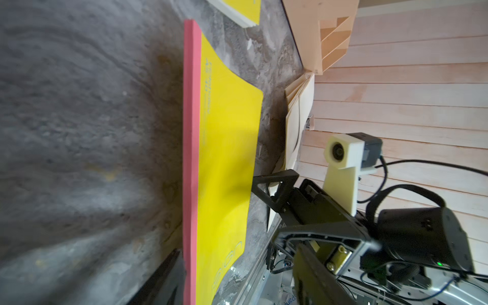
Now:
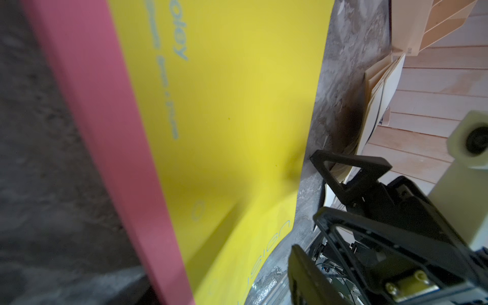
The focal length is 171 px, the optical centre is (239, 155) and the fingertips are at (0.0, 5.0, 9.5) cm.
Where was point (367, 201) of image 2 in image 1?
[292, 205]
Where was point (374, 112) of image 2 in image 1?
[295, 122]
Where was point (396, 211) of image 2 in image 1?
[312, 207]
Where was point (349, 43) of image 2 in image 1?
[263, 69]
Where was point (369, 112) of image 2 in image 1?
[288, 123]
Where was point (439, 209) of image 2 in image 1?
[332, 197]
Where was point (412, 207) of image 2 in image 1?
[320, 201]
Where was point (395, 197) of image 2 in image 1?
[307, 195]
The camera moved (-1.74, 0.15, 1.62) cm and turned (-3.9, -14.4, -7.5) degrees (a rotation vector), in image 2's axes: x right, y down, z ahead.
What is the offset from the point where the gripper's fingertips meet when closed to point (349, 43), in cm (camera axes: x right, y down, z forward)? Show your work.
Match in image 1: (263, 69)
Lens distortion: small
Without the rotation = (263, 69) rotated by (3.9, 14.4, 7.5) degrees = (325, 53)
Parallax in x = 325 − 349 = -24 px
Pixels from centre = 325 − 239 = 86 px
Depth = (focal length × move right − pixels from centre × move ahead) ÷ parallax = (171 × (-1.74) − 86 × 1.62) ÷ (-24) = (-297.54 − 139.32) ÷ (-24) = -436.86 ÷ (-24) = 18.2 cm
Right of the camera ≈ 11.7 cm
Down from the camera ≈ -11.3 cm
From the fingertips = (right, down, depth) − fingertips = (11.7, -11.3, 18.2) − (0.0, 5.0, 9.5) = (11.7, -16.3, 8.7) cm
Between the fingers? no
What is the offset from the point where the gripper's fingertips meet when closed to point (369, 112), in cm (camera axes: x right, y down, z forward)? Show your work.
Match in image 1: (288, 123)
Lens distortion: small
Without the rotation = (288, 123) rotated by (3.9, 14.4, 7.5) degrees = (346, 117)
Parallax in x = 346 − 369 = -23 px
Pixels from centre = 346 − 239 = 107 px
Depth = (focal length × move right − pixels from centre × move ahead) ÷ parallax = (171 × (-1.74) − 107 × 1.62) ÷ (-23) = (-297.54 − 173.34) ÷ (-23) = -470.88 ÷ (-23) = 20.5 cm
Right of the camera ≈ 15.6 cm
Down from the camera ≈ -4.9 cm
From the fingertips = (right, down, depth) − fingertips = (15.6, -4.9, 20.5) − (0.0, 5.0, 9.5) = (15.6, -9.9, 11.0) cm
Between the fingers? no
